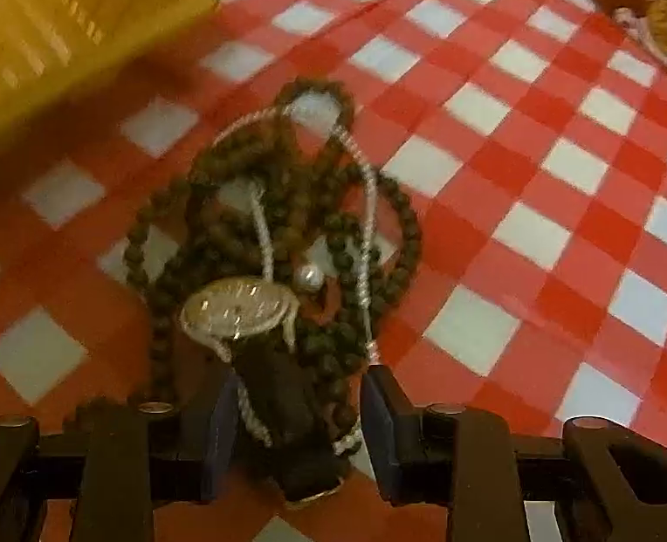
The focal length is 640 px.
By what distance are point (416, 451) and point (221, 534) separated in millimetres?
109

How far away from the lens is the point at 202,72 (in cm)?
30.1

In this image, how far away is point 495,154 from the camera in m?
0.289

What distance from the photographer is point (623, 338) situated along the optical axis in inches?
9.39

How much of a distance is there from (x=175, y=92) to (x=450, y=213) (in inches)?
5.44

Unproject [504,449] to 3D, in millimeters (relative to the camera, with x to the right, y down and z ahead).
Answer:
(23, 24, 84)

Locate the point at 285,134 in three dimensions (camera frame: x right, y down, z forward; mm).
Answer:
(-20, -58, 272)

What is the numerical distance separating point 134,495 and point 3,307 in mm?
174

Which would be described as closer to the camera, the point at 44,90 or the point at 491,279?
the point at 44,90

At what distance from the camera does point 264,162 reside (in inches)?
10.27

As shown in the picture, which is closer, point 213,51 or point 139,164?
point 139,164

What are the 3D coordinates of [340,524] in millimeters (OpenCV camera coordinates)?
(3, 77, 188)

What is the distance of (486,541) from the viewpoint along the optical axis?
64 mm

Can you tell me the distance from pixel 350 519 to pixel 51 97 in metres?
0.182

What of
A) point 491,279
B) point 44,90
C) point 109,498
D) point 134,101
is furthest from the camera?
point 134,101

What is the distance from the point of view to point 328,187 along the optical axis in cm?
25.7

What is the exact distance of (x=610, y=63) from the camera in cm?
35.0

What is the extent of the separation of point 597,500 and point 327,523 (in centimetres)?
13.0

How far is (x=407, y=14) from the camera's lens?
351mm

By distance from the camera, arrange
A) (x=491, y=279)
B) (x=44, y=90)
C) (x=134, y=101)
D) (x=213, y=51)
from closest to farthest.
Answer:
(x=44, y=90) < (x=491, y=279) < (x=134, y=101) < (x=213, y=51)

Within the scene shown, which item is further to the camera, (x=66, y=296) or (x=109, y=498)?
(x=66, y=296)

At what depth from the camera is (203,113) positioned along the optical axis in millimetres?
285

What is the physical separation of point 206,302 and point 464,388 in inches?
3.65
